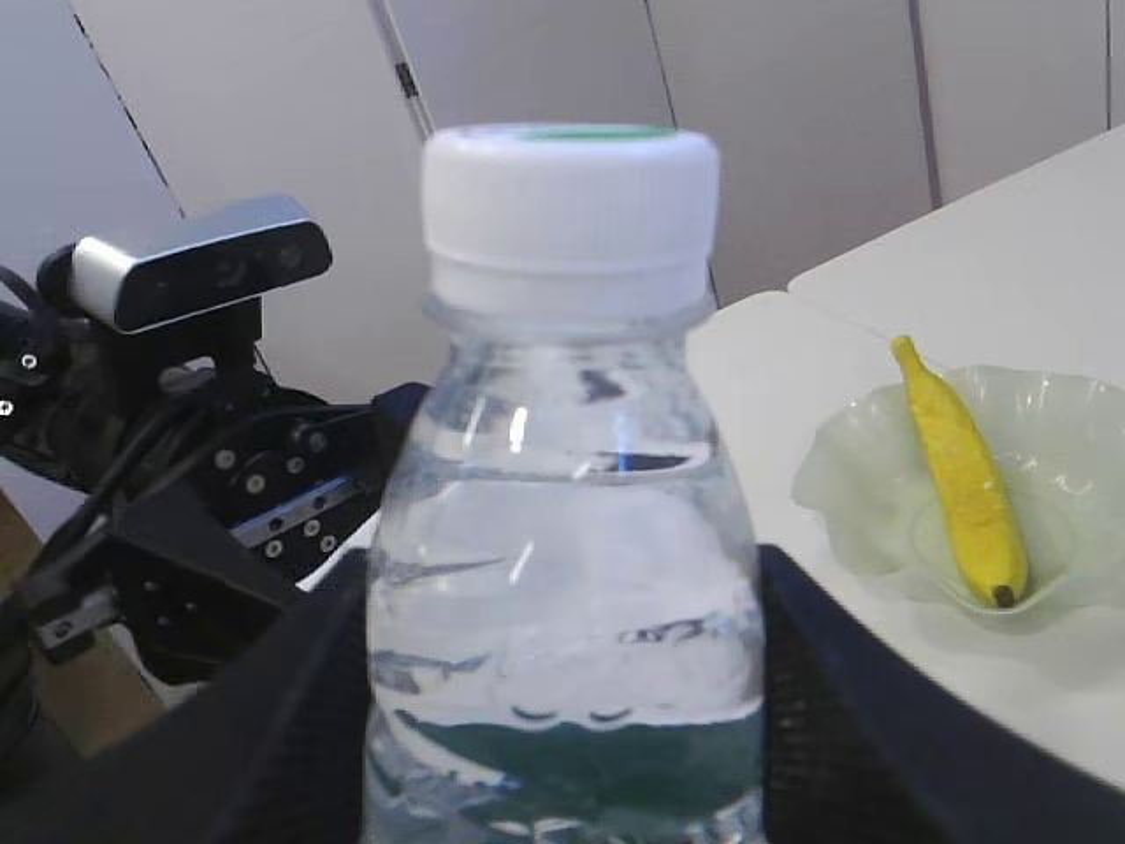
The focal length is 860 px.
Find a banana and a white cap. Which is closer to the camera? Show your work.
Banana: pixel (981, 526), depth ~ 50.9 cm
White cap: pixel (568, 224), depth ~ 8.5 cm
Compare the depths: 8.5 < 50.9
Answer: white cap
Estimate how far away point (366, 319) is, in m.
1.56
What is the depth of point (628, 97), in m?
1.54
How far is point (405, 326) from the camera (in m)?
1.58
